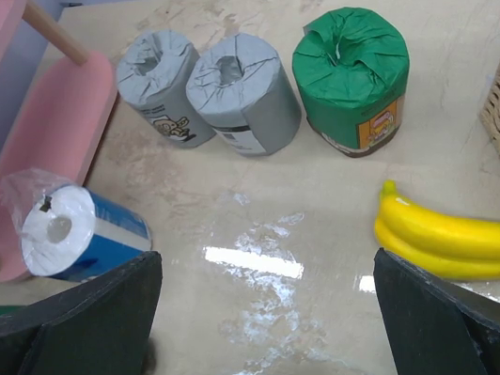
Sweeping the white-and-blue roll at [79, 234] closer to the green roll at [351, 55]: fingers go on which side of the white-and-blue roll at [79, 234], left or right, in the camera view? Left
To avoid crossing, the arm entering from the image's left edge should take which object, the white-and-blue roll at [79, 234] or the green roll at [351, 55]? The white-and-blue roll
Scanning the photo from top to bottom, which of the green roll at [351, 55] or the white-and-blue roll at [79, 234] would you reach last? The white-and-blue roll
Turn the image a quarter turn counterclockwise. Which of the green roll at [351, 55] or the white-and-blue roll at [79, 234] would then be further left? The green roll
